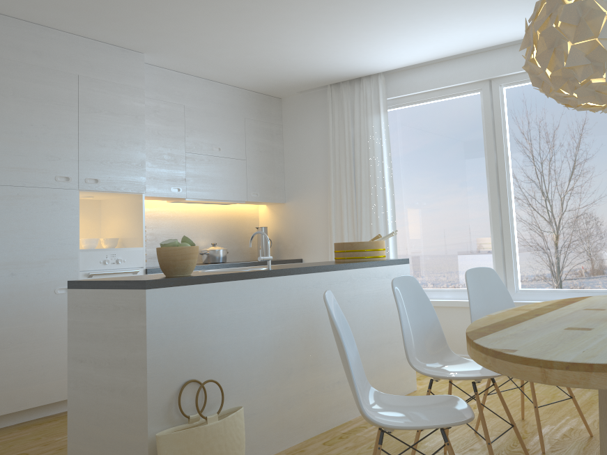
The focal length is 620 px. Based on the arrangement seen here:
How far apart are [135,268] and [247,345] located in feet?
6.52

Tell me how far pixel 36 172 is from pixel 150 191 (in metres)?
1.14

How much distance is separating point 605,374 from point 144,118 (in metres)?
4.13

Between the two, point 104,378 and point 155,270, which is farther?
point 155,270

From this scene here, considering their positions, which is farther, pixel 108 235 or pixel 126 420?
pixel 108 235

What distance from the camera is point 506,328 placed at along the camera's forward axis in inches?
91.7

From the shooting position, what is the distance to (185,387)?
2851 millimetres

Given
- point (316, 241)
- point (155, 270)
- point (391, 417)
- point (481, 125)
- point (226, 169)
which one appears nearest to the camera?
point (391, 417)

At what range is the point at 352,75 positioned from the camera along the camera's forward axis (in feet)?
19.3

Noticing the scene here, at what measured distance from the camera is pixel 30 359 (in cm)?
416

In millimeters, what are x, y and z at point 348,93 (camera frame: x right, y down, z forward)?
(447, -1348, 6099)

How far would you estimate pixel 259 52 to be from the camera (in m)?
5.08

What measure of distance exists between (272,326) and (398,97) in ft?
10.7

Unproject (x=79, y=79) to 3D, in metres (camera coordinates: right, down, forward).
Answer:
(-1.65, -1.10, 4.51)

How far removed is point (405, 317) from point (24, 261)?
261 centimetres

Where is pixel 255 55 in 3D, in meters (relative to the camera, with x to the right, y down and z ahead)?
(-0.41, -1.46, 5.14)

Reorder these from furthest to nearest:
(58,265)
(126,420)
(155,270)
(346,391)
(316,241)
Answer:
(316,241)
(155,270)
(58,265)
(346,391)
(126,420)

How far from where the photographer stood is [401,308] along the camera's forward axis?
9.71 feet

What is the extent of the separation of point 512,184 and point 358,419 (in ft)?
8.27

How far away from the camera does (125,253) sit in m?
4.80

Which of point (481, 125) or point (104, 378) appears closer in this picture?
point (104, 378)

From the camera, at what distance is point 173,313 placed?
281 centimetres

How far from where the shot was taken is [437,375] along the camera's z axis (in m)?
2.79
